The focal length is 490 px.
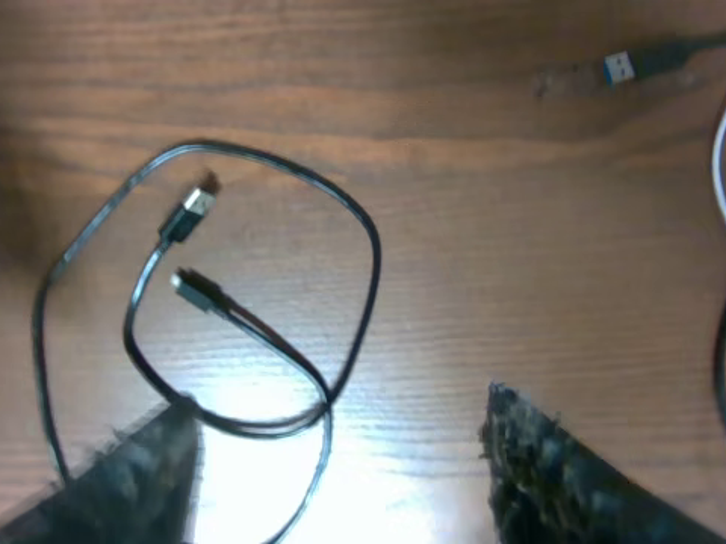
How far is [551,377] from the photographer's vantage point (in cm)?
27.5

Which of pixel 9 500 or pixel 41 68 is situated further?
pixel 9 500

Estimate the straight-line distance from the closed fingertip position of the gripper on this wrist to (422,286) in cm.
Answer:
18.1

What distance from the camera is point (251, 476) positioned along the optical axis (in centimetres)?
27.8

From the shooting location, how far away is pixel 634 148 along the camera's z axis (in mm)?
265

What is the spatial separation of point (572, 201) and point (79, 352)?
0.937ft

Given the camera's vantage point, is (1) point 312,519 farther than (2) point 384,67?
Yes

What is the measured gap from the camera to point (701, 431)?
278mm

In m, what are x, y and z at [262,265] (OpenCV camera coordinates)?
(-0.056, -0.004, 0.268)

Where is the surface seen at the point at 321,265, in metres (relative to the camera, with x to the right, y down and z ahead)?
(-0.023, -0.004, 0.268)

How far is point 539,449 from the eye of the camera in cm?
8.0

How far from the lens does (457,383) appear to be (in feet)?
0.90

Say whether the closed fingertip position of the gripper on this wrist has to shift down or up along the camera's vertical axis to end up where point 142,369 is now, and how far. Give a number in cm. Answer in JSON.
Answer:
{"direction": "down", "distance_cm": 2.1}

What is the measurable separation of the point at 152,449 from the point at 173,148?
0.715 feet

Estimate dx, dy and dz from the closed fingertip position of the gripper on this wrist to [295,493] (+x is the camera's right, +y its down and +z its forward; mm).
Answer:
(-33, 93, 185)

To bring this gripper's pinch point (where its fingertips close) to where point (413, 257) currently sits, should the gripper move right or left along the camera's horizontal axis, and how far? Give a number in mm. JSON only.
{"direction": "right", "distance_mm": 33}

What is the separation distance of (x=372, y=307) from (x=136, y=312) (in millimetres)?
132

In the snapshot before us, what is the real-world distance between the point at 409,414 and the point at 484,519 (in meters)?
0.07

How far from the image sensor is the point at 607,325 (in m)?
0.27

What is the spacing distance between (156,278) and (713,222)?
0.30 metres

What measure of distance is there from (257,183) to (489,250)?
0.426ft

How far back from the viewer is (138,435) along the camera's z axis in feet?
0.25

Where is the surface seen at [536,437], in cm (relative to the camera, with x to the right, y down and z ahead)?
(2.8, 2.7, 8.1)

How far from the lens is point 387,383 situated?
275 mm
